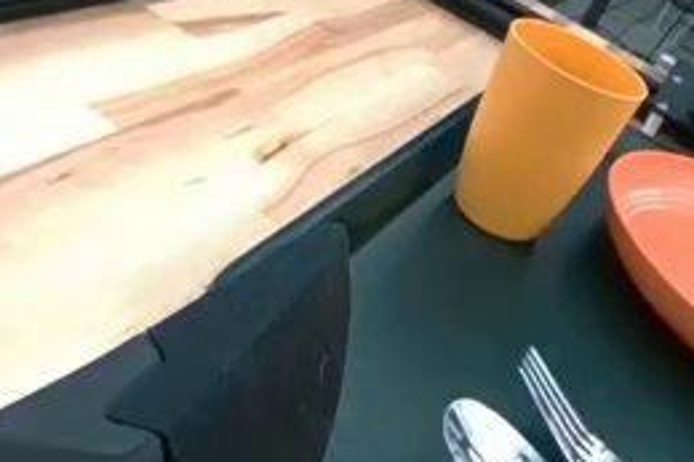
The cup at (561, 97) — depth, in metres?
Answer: Approximately 0.420 m
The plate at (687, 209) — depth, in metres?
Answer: Approximately 0.571 m
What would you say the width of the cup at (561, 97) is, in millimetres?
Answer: Approximately 68 mm
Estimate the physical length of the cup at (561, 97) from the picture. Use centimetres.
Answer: Approximately 11.4 cm
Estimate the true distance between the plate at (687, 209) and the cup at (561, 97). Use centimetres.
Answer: Approximately 19.4 cm
